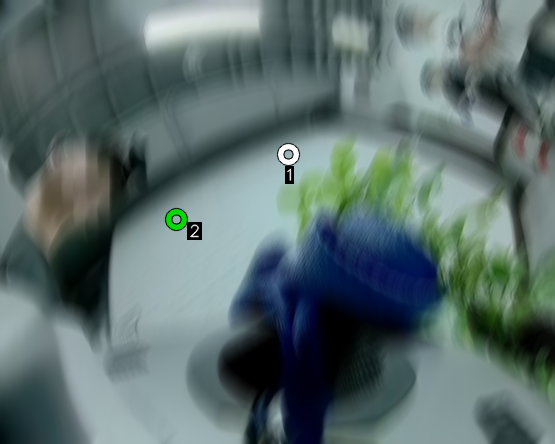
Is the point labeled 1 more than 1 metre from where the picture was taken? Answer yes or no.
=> yes
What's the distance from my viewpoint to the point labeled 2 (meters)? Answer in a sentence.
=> The estimated depth of the point labeled 2 from the camera is 1.58 metres.
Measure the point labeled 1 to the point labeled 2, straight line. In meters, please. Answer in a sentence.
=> The actual distance between the point labeled 1 and the point labeled 2 is close to 1.50 metres.
